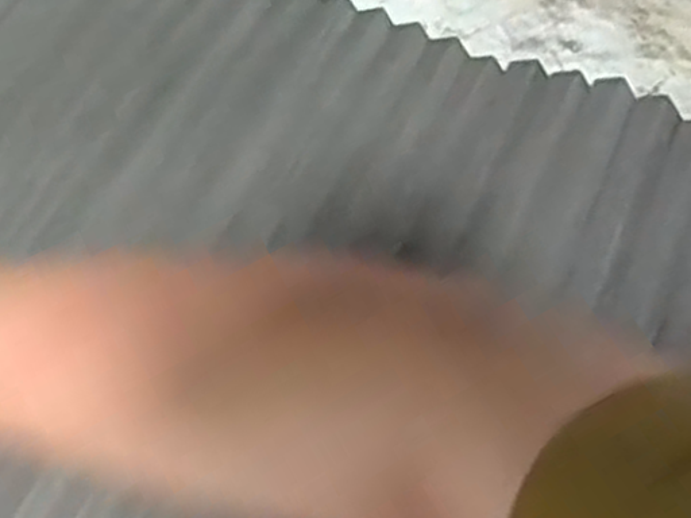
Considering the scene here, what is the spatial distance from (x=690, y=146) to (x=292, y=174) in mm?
179

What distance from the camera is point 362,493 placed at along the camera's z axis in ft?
0.927

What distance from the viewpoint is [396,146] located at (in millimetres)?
451

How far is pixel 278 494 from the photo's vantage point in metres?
0.292

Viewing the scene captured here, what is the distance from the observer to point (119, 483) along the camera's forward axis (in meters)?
0.304

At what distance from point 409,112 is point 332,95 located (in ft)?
0.118

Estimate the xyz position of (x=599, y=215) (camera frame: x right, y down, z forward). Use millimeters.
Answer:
(107, -20, 443)

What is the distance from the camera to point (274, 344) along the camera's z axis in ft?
0.950

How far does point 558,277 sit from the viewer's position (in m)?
0.424

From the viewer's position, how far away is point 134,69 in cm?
45.6

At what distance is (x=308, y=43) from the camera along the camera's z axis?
0.476m

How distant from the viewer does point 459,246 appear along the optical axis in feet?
1.404

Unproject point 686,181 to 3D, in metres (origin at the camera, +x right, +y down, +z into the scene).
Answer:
(0.147, -0.035, 0.457)

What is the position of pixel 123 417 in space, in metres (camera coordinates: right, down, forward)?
(-0.066, 0.046, 0.303)
